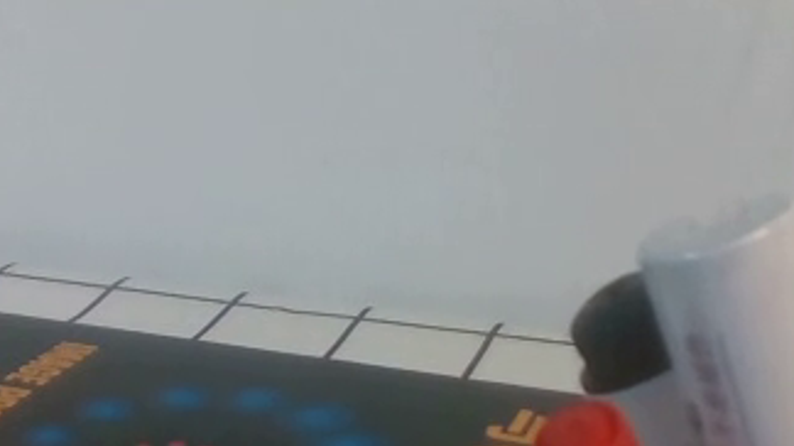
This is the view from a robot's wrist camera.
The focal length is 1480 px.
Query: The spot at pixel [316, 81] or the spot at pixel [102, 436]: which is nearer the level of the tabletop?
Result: It's the spot at pixel [102, 436].
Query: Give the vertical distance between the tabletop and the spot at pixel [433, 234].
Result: Its height is 28 mm.
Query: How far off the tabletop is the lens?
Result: The camera is at 184 mm.
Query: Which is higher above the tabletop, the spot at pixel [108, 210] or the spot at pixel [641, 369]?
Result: It's the spot at pixel [641, 369].
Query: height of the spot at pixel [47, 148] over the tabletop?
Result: Its height is 46 mm.
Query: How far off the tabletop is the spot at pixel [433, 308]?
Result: It's 0 mm up.
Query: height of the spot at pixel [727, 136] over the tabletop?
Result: Its height is 69 mm.
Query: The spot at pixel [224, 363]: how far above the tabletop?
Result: Its height is 31 mm.
